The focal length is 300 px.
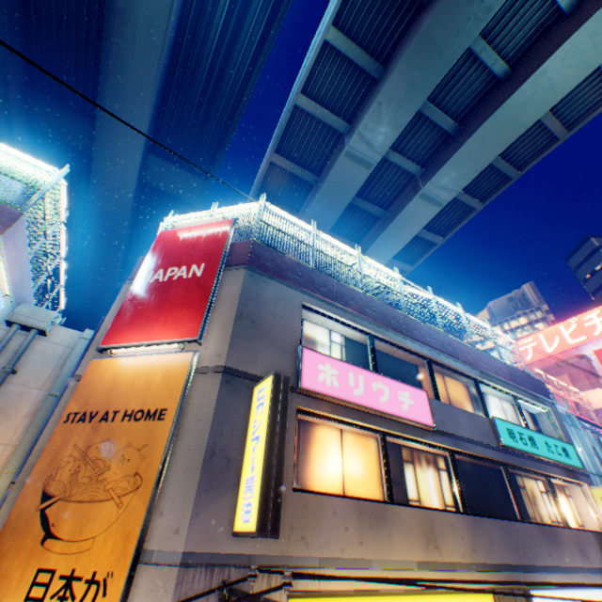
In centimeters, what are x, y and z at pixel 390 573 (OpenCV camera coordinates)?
(177, 535, 592)

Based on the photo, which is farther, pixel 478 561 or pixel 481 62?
pixel 481 62

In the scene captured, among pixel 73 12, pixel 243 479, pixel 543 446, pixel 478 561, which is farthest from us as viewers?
pixel 73 12

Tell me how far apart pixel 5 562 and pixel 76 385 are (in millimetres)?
3085

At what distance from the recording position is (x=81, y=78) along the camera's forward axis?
1700cm

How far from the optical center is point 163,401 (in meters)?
5.82

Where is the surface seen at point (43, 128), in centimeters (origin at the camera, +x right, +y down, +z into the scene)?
(-1611, -1081, 1884)

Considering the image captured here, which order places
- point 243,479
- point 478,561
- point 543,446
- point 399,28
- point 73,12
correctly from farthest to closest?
point 73,12
point 399,28
point 543,446
point 478,561
point 243,479

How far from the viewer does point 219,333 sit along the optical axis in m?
6.86

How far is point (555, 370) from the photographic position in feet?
139

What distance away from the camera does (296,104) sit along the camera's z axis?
1638 cm

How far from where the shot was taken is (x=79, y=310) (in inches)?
1377

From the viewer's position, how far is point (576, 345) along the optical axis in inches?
1628

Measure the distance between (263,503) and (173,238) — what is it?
7.76m

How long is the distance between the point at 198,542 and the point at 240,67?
20362 millimetres

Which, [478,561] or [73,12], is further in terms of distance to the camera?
[73,12]

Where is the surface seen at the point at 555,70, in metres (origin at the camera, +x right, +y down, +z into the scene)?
(11.44, -10.39, 13.54)

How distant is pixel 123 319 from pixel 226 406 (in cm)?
378

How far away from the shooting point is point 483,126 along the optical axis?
15.5 m

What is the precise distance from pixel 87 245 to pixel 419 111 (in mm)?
26016

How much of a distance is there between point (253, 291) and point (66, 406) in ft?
15.7

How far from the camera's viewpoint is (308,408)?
690cm

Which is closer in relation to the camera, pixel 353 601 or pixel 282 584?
pixel 282 584
